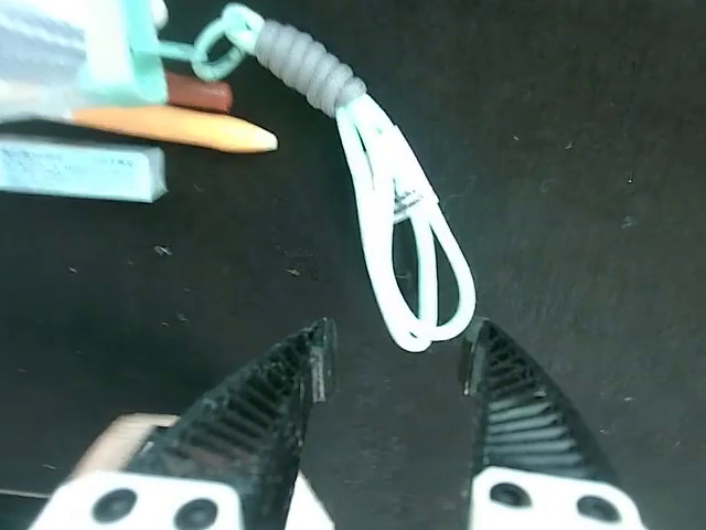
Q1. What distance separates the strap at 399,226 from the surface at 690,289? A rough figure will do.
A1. 0.13 meters.

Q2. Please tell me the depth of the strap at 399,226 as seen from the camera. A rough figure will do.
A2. 0.20 meters.

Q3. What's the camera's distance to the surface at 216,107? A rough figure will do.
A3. 0.18 meters.

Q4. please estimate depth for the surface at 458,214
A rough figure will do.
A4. 0.20 meters.

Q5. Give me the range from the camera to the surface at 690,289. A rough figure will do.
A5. 0.22 meters.

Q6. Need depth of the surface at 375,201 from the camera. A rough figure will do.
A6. 0.18 meters.

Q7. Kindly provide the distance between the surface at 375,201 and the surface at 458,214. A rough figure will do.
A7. 0.04 meters.

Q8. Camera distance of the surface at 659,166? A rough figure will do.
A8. 0.20 meters.

